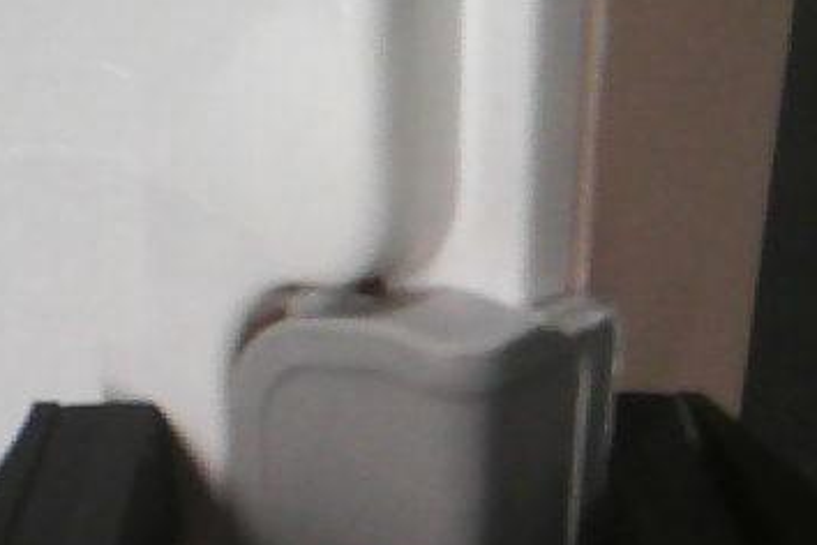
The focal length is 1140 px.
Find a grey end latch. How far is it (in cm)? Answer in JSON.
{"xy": [418, 435], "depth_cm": 8.6}
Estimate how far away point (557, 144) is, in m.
0.093
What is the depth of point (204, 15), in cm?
9.8
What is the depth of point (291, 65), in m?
0.094
